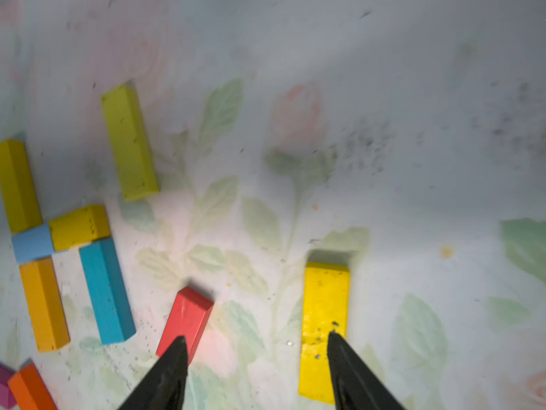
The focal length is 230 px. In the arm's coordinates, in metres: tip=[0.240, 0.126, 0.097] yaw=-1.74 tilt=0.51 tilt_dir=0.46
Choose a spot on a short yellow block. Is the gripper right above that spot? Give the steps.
Short yellow block: pixel (79, 227)
Spot straight below the gripper: (285, 273)
Offset right in the image ≈ -0.194 m
Offset up in the image ≈ 0.027 m
Image right, in the arm's axes = (cos(yaw), sin(yaw)) = (cos(-1.74), sin(-1.74)) = (-0.168, -0.986)
Image up, in the arm's axes = (-sin(yaw), cos(yaw)) = (0.986, -0.168)
Move = offset right × image right + offset up × image up = -0.194 × (-0.168, -0.986) + 0.027 × (0.986, -0.168) = (0.059, 0.187) m
New position = tip + move = (0.240, 0.126) + (0.059, 0.187) = (0.299, 0.313) m
Length of the move = √(0.059² + 0.187²) = 0.196 m
Lined up (within 0.02 m)? 0.196 ≥ 0.02, so no
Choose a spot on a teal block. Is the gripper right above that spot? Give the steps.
Teal block: pixel (104, 291)
Spot straight below the gripper: (285, 273)
Offset right in the image ≈ -0.167 m
Offset up in the image ≈ -0.028 m
Image right, in the arm's axes = (cos(yaw), sin(yaw)) = (cos(-1.74), sin(-1.74)) = (-0.168, -0.986)
Image up, in the arm's axes = (-sin(yaw), cos(yaw)) = (0.986, -0.168)
Move = offset right × image right + offset up × image up = -0.167 × (-0.168, -0.986) + (-0.028) × (0.986, -0.168) = (0.000, 0.169) m
New position = tip + move = (0.240, 0.126) + (0.000, 0.169) = (0.240, 0.295) m
Length of the move = √(0.000² + 0.169²) = 0.169 m
Lined up (within 0.02 m)? 0.169 ≥ 0.02, so no
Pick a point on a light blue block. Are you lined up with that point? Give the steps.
Light blue block: pixel (33, 244)
Spot straight below the gripper: (285, 273)
Offset right in the image ≈ -0.260 m
Offset up in the image ≈ 0.008 m
Image right, in the arm's axes = (cos(yaw), sin(yaw)) = (cos(-1.74), sin(-1.74)) = (-0.168, -0.986)
Image up, in the arm's axes = (-sin(yaw), cos(yaw)) = (0.986, -0.168)
Move = offset right × image right + offset up × image up = -0.260 × (-0.168, -0.986) + 0.008 × (0.986, -0.168) = (0.052, 0.255) m
New position = tip + move = (0.240, 0.126) + (0.052, 0.255) = (0.292, 0.381) m
Length of the move = √(0.052² + 0.255²) = 0.260 m
Lined up (within 0.02 m)? 0.260 ≥ 0.02, so no
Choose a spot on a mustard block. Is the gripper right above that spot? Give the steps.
Mustard block: pixel (15, 184)
Spot straight below the gripper: (285, 273)
Offset right in the image ≈ -0.281 m
Offset up in the image ≈ 0.066 m
Image right, in the arm's axes = (cos(yaw), sin(yaw)) = (cos(-1.74), sin(-1.74)) = (-0.168, -0.986)
Image up, in the arm's axes = (-sin(yaw), cos(yaw)) = (0.986, -0.168)
Move = offset right × image right + offset up × image up = -0.281 × (-0.168, -0.986) + 0.066 × (0.986, -0.168) = (0.112, 0.266) m
New position = tip + move = (0.240, 0.126) + (0.112, 0.266) = (0.352, 0.392) m
Length of the move = √(0.112² + 0.266²) = 0.289 m
Lined up (within 0.02 m)? 0.289 ≥ 0.02, so no
